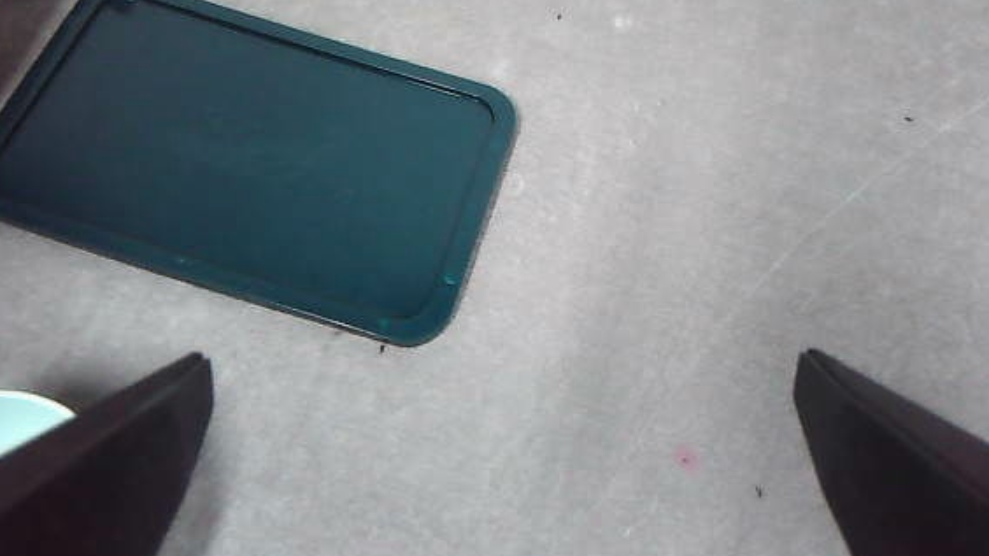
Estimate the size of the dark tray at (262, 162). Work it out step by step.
True span ≈ 26.7 cm
Edge pixels: (19, 88), (479, 226)
Span in pixels = √((479 − 19)² + (226 − 88)²) = 480 px
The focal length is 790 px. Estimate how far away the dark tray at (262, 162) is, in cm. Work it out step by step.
Depth = focal length × true span ÷ span in pixels = 790 × 26.7 ÷ 480 = 43.9 cm
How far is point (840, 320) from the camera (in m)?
0.430
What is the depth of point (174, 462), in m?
0.111
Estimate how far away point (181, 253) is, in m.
0.409
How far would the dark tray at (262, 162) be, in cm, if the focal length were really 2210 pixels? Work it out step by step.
Depth = focal length × true span ÷ span in pixels = 2210 × 26.7 ÷ 480 = 122.9 cm
